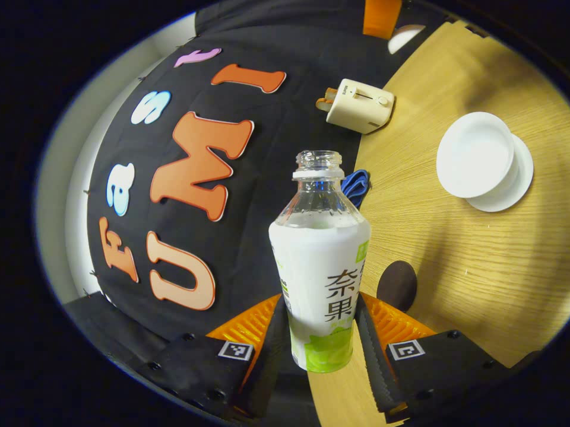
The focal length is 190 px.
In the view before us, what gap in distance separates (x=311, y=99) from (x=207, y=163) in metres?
0.42

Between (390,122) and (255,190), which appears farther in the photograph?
(255,190)

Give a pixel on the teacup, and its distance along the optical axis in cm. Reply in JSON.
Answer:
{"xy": [474, 154], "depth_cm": 8.6}

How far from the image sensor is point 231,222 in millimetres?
559

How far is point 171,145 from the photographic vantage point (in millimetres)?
563

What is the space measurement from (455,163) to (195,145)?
67.3cm

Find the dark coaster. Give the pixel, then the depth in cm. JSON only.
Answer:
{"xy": [396, 286], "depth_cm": 20.4}

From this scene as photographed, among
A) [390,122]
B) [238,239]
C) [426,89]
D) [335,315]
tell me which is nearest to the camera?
[335,315]

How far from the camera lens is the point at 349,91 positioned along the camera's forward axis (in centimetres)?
36.7

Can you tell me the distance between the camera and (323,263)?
8.3cm

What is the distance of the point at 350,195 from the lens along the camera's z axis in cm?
45.3

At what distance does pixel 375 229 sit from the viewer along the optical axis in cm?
34.1

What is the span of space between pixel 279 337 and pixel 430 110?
402 millimetres

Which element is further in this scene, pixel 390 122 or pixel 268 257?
pixel 268 257

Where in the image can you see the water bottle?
(320, 261)

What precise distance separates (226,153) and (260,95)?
28.0 cm

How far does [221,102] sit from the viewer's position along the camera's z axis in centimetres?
56.4

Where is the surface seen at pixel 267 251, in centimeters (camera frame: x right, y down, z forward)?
(-5.5, 13.0, 56.2)

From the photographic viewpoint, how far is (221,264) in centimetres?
56.2

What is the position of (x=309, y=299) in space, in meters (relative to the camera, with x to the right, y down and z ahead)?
(0.011, 0.052, 0.091)
